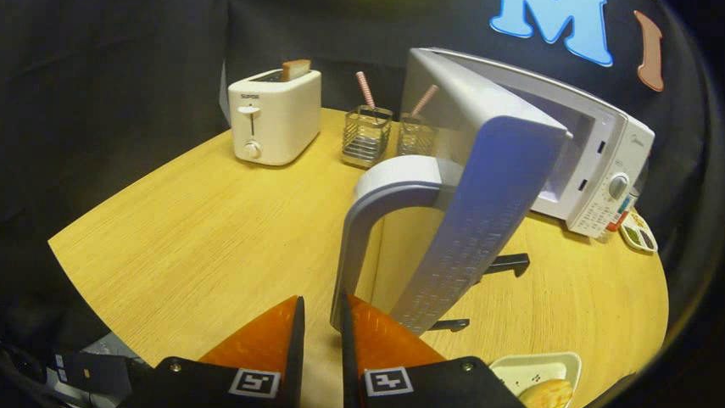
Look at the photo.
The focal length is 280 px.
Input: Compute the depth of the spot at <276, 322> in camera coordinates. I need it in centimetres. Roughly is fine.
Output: ~11 cm.
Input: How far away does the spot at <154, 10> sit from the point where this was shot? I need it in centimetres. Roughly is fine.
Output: ~40 cm.
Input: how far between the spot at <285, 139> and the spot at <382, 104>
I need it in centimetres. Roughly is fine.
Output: ~41 cm.
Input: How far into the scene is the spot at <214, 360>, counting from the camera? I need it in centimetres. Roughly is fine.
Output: ~7 cm.
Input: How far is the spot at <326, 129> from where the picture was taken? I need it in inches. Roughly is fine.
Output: ~26 in.
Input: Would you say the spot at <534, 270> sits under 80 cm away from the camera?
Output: Yes.
